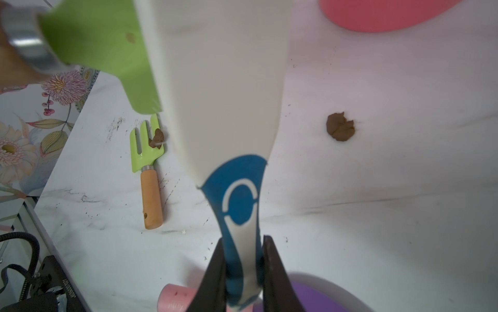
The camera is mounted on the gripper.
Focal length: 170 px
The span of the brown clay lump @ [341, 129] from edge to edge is 3.1 centimeters.
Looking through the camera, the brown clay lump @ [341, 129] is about 18.7 centimeters away.
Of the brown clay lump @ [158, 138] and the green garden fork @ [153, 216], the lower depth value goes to the green garden fork.
